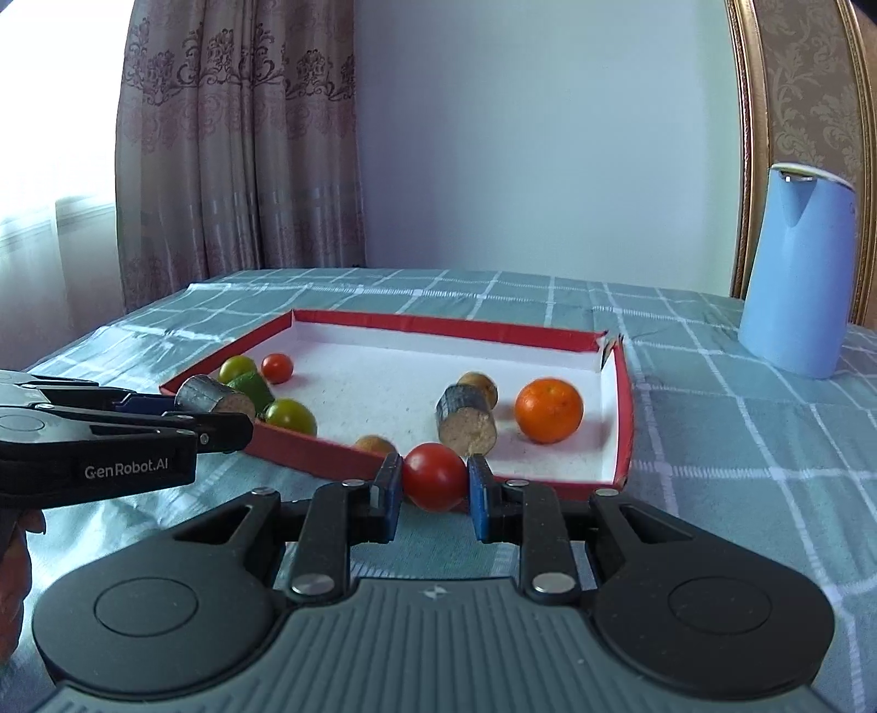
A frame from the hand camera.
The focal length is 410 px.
Q: I'm wondering whether the orange @ (549, 407) is less wide than 2 centimetres.
[A] Yes [B] No
A: [B] No
Q: I need the actual distance from the red cherry tomato @ (433, 474) to the tray @ (366, 372), not the on-screen one.
[A] 13.7 centimetres [B] 23.0 centimetres
A: [B] 23.0 centimetres
Q: From the camera, how far is the orange @ (549, 407)?
[A] 35.5 centimetres [B] 52.3 centimetres [C] 16.4 centimetres [D] 24.2 centimetres
A: [D] 24.2 centimetres
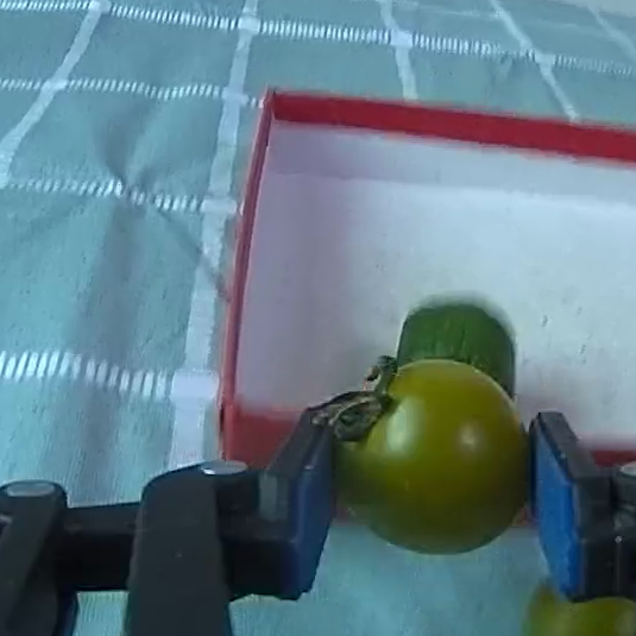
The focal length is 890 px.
Q: I'm wondering whether the green tomato @ (439, 478) is less wide than 1 centimetre.
[A] No [B] Yes
A: [A] No
Q: From the camera, how far is the green tomato @ (439, 478)?
[A] 13.4 centimetres [B] 6.3 centimetres
A: [A] 13.4 centimetres
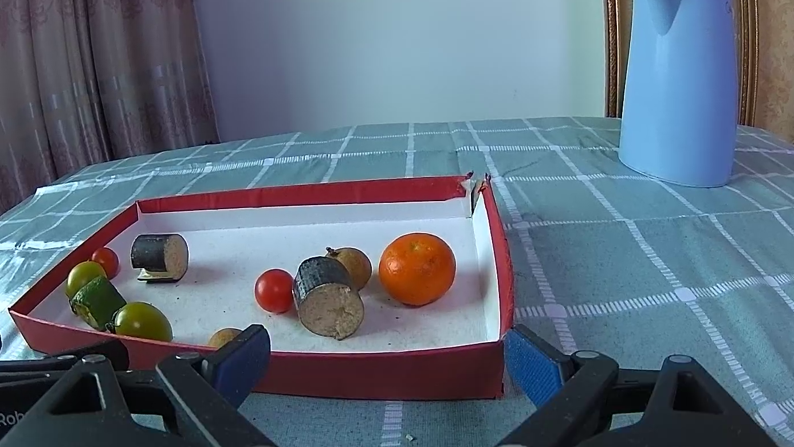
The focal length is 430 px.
Q: From the camera, how far is the orange?
[A] 35.9 centimetres [B] 55.0 centimetres [C] 15.3 centimetres [D] 23.4 centimetres
A: [D] 23.4 centimetres
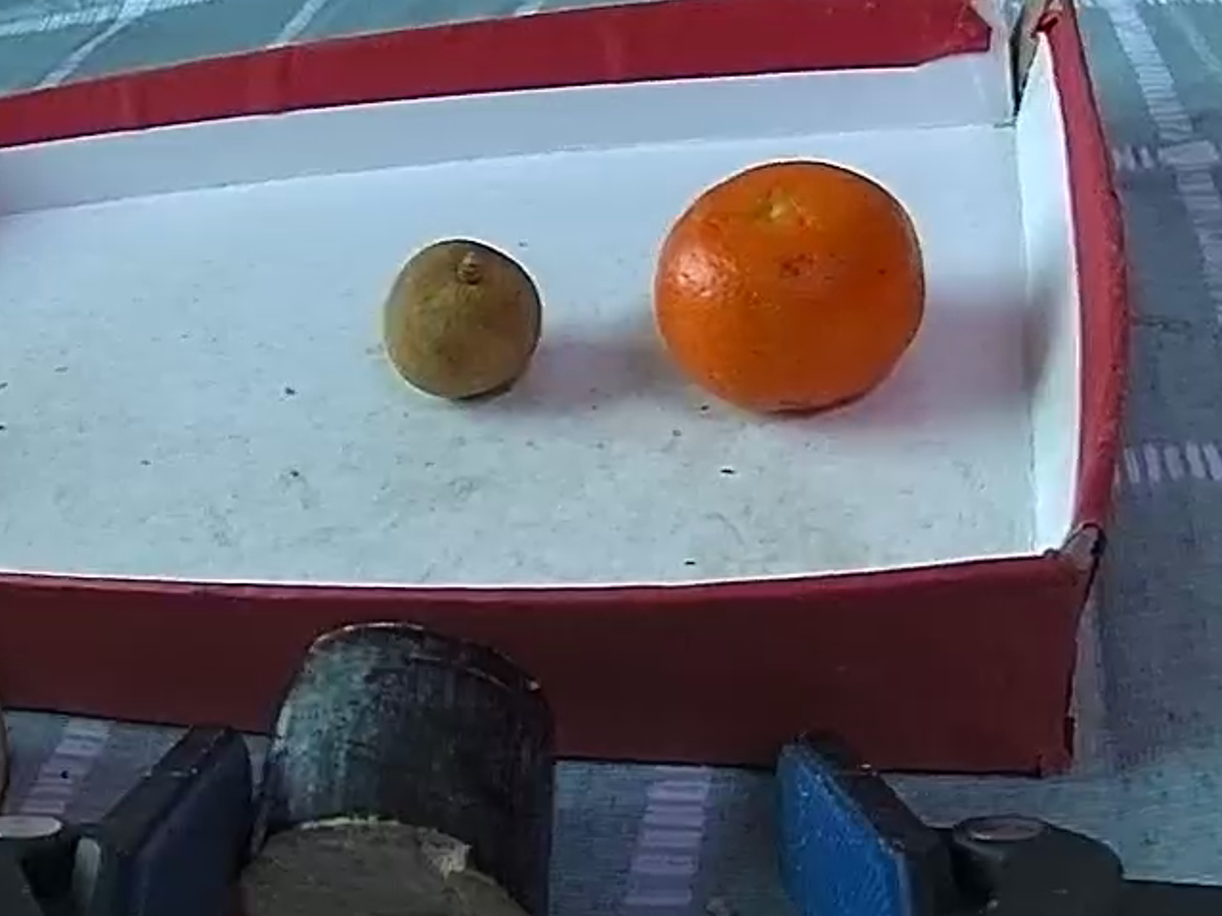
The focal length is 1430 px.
Q: From the camera, how far is the yellow-green fruit @ (458, 322)?
[A] 39.2 centimetres [B] 24.7 centimetres
A: [B] 24.7 centimetres
